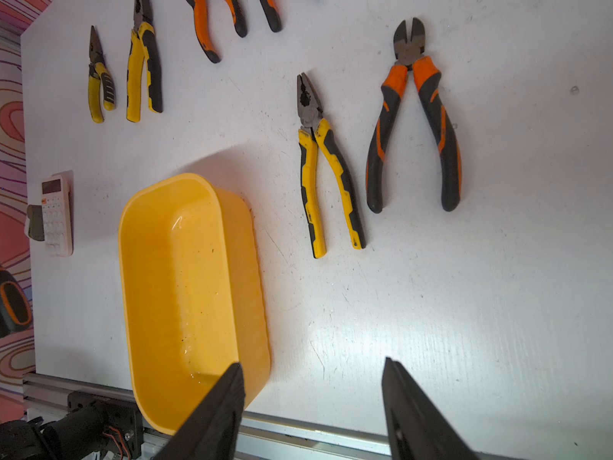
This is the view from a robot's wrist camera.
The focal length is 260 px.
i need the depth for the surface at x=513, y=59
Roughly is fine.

Its depth is about 20 centimeters.

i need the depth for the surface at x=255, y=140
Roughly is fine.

Its depth is about 31 centimeters.

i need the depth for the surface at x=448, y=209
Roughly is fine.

Its depth is about 20 centimeters.

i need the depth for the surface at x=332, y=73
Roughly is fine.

Its depth is about 27 centimeters.

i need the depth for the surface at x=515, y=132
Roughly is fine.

Its depth is about 19 centimeters.

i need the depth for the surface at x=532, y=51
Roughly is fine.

Its depth is about 19 centimeters.

